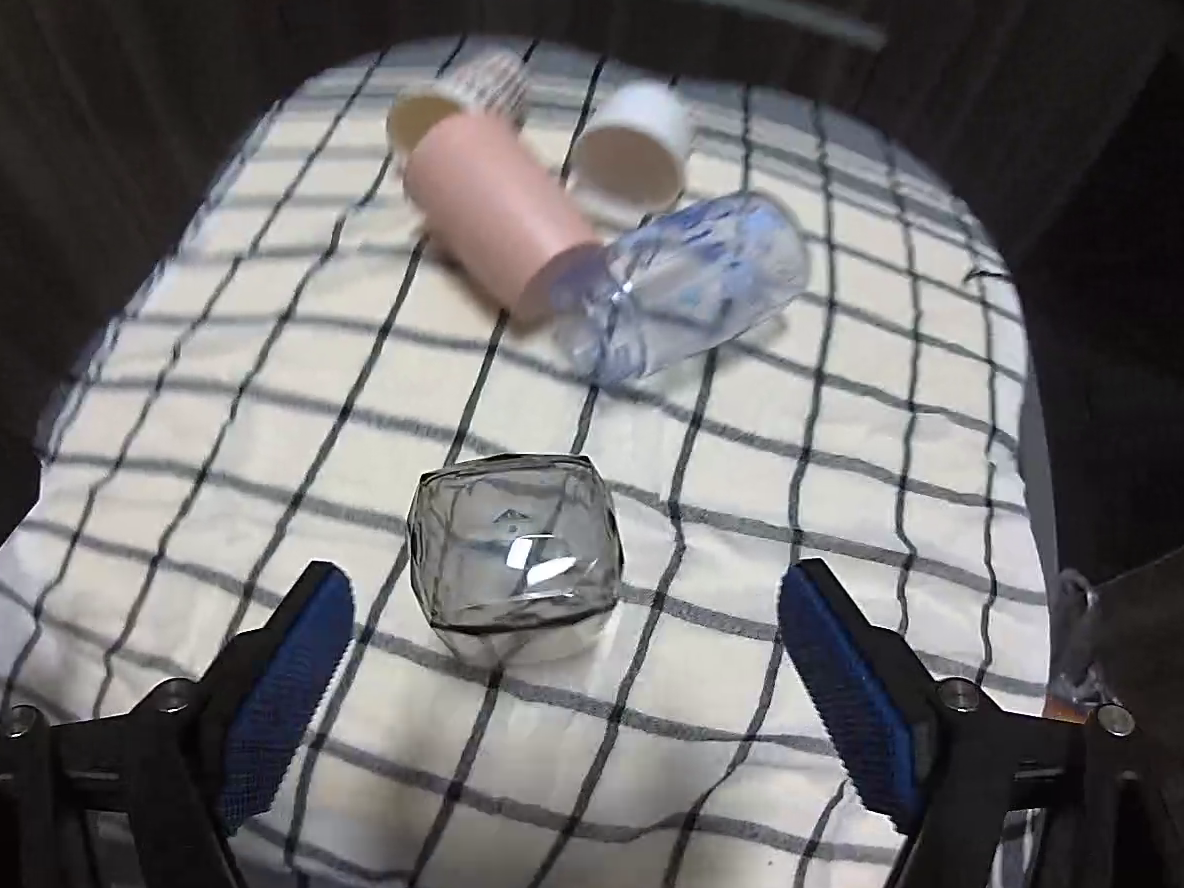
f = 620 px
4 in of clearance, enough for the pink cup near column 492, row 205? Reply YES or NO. YES
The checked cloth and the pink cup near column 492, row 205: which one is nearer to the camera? the checked cloth
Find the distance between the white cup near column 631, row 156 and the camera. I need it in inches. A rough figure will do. 13 in
